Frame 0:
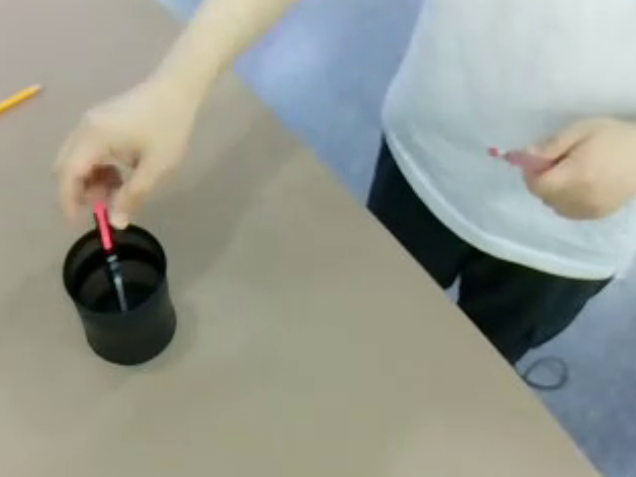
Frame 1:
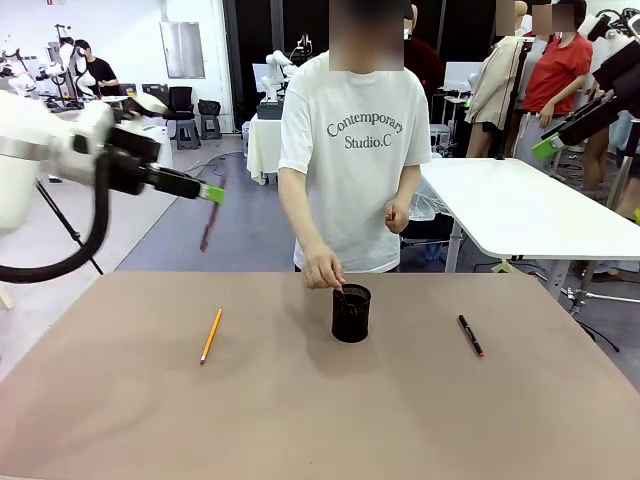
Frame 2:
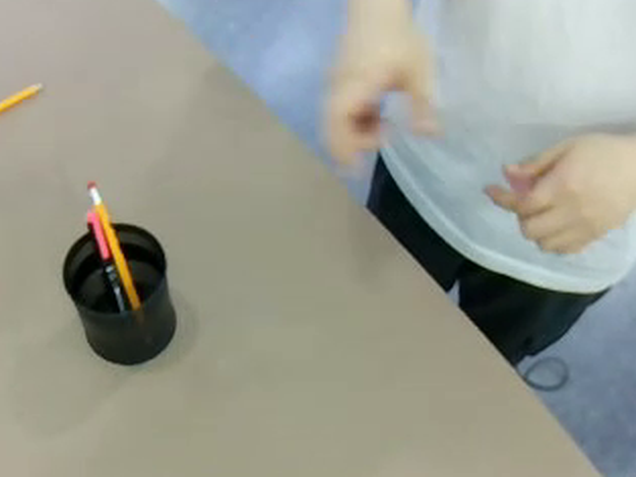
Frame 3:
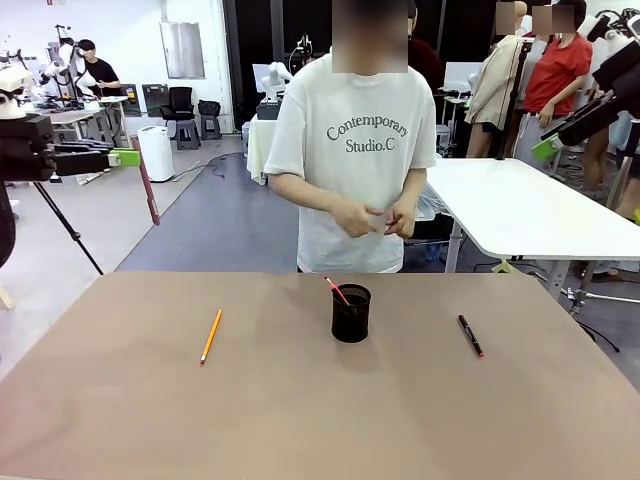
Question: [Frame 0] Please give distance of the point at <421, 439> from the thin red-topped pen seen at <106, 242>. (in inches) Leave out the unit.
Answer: 12.0

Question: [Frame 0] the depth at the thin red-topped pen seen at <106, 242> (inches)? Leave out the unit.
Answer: 21.8

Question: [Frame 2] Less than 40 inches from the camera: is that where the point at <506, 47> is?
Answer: Yes

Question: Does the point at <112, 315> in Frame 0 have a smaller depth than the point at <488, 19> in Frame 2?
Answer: Yes

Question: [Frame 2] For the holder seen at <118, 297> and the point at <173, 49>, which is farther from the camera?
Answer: point at <173, 49>

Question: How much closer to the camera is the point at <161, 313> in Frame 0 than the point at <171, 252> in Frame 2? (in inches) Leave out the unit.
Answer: 3.8

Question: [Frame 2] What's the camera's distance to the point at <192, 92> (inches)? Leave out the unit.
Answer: 30.9

